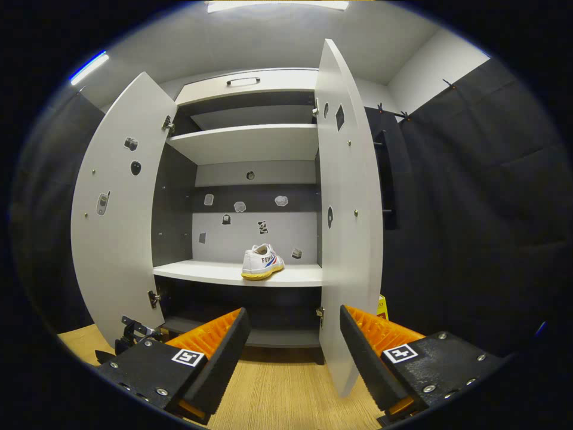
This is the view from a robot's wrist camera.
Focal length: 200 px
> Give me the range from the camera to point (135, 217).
38.6 centimetres
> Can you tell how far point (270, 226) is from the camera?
72.3 centimetres
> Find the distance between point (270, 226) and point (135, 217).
47.5 centimetres
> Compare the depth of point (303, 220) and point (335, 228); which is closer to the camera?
Point (335, 228)
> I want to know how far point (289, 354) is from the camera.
46.8 centimetres
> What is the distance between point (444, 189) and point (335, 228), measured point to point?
87.4 centimetres
